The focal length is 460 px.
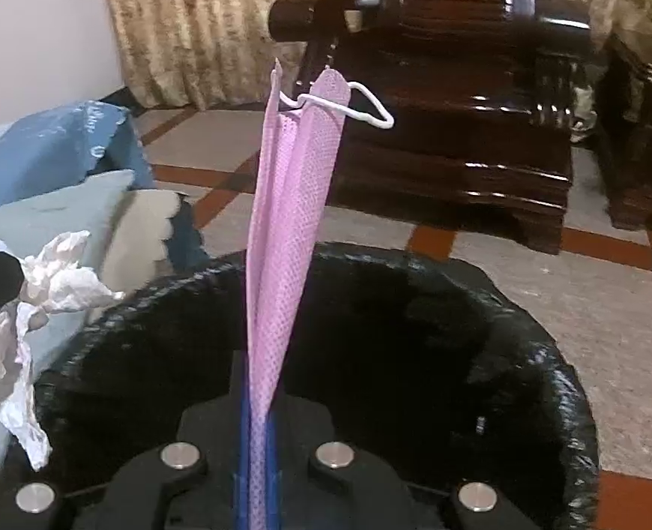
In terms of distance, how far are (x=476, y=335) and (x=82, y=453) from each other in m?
0.27

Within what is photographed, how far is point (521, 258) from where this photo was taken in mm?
1106

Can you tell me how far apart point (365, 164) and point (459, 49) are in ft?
2.04

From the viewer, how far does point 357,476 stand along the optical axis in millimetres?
75

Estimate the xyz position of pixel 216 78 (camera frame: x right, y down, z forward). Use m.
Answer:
(-0.539, -0.963, 2.176)

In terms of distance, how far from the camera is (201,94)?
225.2 cm

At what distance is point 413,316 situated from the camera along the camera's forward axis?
0.32 meters

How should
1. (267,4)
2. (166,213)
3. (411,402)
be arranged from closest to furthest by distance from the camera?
(411,402), (166,213), (267,4)

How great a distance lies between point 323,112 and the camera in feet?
0.47

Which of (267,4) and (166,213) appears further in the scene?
(267,4)

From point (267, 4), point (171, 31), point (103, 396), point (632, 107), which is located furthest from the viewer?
point (171, 31)

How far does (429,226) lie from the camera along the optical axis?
1.25 m

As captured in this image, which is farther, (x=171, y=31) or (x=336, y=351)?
(x=171, y=31)

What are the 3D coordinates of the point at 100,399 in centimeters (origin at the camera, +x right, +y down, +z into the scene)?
(-15.6, 9.7, 28.6)

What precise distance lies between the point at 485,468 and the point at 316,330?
16.9 centimetres

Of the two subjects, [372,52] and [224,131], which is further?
[224,131]

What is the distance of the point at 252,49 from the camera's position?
2.02 m

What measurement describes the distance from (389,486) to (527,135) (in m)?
1.09

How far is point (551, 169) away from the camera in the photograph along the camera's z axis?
3.314 feet

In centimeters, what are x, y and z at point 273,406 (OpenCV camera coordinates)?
(-1.1, 3.2, 9.8)

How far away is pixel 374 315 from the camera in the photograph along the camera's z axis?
33.8 cm

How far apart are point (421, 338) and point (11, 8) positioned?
2342 millimetres

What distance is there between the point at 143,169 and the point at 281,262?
1129 mm
